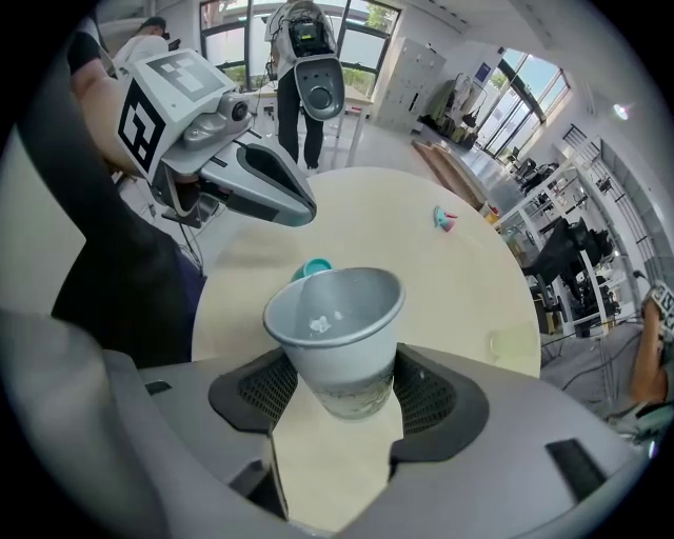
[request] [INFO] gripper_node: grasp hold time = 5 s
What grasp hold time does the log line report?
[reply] The log line reports a grasp hold time of 5 s.
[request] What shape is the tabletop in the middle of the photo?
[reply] The tabletop is round.
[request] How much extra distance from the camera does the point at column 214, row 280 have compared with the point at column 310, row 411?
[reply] 0.048 m
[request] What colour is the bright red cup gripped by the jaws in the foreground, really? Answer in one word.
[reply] Grey
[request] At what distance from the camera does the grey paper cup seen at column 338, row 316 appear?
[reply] 0.100 m
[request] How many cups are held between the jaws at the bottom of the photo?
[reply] There is one cup held between the jaws.
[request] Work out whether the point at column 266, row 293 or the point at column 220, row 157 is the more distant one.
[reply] the point at column 266, row 293
